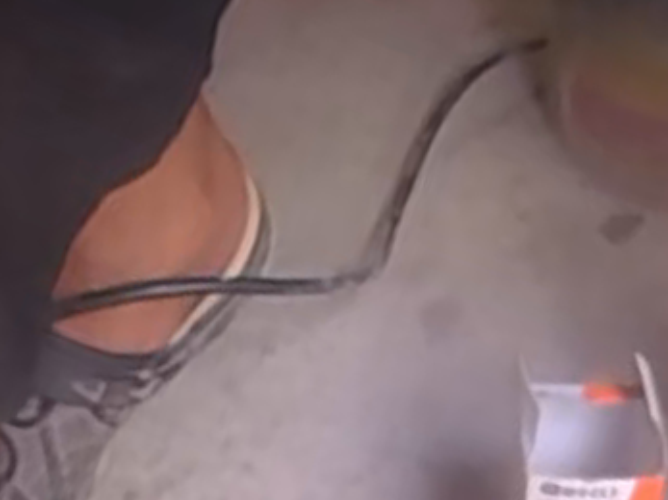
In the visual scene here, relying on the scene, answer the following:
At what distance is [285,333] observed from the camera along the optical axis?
63.9 cm

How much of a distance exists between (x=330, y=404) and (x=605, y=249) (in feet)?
0.532

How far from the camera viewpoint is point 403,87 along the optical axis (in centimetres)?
75.5

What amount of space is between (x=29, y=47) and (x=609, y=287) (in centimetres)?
39.3

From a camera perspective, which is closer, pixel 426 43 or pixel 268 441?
pixel 268 441

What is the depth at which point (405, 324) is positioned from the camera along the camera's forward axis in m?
0.637

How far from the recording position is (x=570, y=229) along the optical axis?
2.214ft

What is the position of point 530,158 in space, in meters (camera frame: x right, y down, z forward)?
(0.103, -0.048, 0.707)

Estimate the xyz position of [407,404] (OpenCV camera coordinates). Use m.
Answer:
(0.033, 0.069, 0.609)

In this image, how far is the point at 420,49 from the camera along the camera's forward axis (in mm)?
767

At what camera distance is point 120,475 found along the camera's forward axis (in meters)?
0.597

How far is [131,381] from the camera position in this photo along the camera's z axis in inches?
21.79

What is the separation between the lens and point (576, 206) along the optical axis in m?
0.687

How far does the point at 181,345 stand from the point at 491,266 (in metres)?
0.168

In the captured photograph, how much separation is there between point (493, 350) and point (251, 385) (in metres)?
0.112

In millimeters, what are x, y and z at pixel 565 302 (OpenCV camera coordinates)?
(111, 25, 646)

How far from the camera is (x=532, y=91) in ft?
2.407

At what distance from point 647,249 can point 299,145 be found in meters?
0.204

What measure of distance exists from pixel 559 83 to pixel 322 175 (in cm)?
14.0
